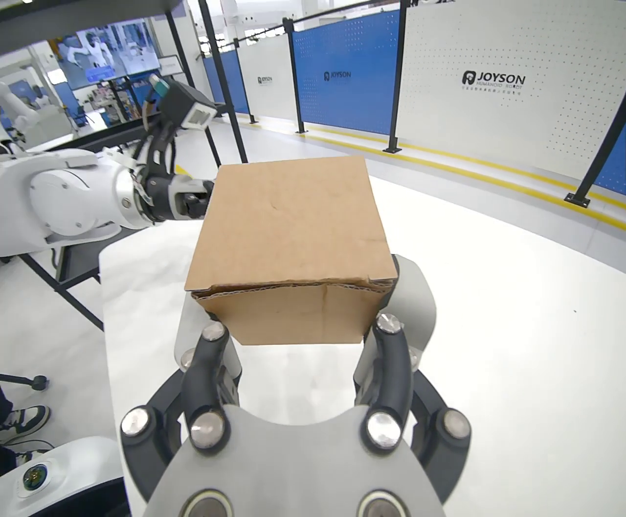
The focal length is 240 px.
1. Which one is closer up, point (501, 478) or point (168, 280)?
point (501, 478)
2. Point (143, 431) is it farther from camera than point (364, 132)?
Nope
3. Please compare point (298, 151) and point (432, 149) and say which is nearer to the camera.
point (432, 149)
